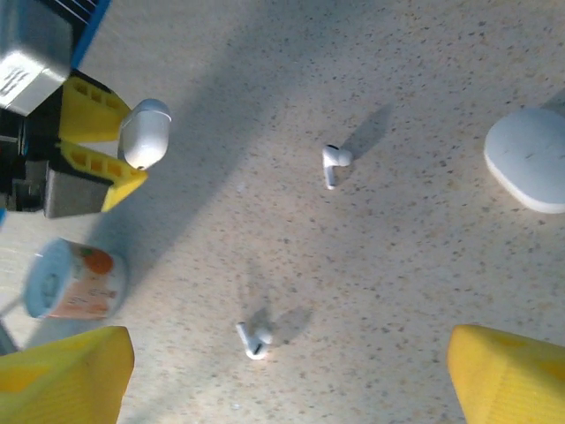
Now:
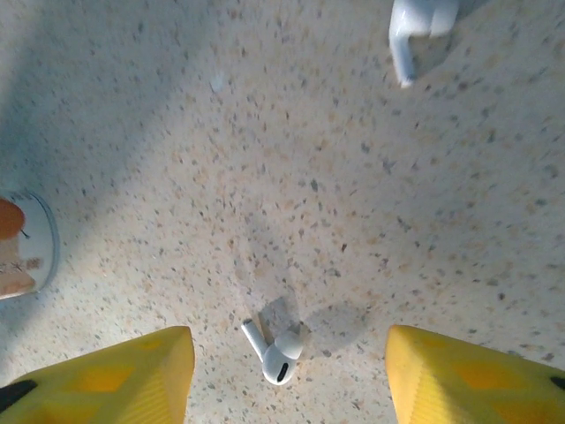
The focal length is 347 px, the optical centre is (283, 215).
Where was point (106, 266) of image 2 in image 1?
[158, 297]
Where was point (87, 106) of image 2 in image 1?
[165, 200]
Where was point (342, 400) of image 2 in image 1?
[294, 373]
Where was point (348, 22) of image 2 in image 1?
[307, 159]
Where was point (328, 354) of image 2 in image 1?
[287, 342]
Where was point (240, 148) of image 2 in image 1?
[248, 222]
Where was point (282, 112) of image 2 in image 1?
[272, 203]
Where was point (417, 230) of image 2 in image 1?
[336, 262]
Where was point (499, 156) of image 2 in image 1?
[374, 222]
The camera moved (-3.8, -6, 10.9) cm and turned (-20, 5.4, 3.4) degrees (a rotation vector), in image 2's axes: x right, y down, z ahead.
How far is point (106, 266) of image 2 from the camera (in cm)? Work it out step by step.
Same point in image 1: (158, 297)
Lens distortion: small
Corrected for the turn = (158, 297) rotated by (20, -5.4, -3.4) degrees = (125, 183)
Parallax in y = 183 − 266 = -83 px
Pixels from centre = 183 − 215 = -32 px
Depth = (focal length × move down − pixels from centre × move ahead) / parallax = (347 × (-6) − (-32) × 10.9) / (-83) = (-2082 − (-348.8)) / (-83) = -1733.2 / (-83) = 20.9 cm
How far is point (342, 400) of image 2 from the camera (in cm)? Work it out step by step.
Same point in image 1: (294, 373)
Lens distortion: small
Corrected for the turn = (294, 373) rotated by (20, -5.4, -3.4) degrees = (267, 242)
Parallax in y = 242 − 400 = -158 px
Pixels from centre = 242 − 215 = 27 px
Depth = (focal length × move down − pixels from centre × move ahead) / parallax = (347 × (-6) − 27 × 10.9) / (-158) = (-2082 − 294.3) / (-158) = -2376.3 / (-158) = 15.0 cm
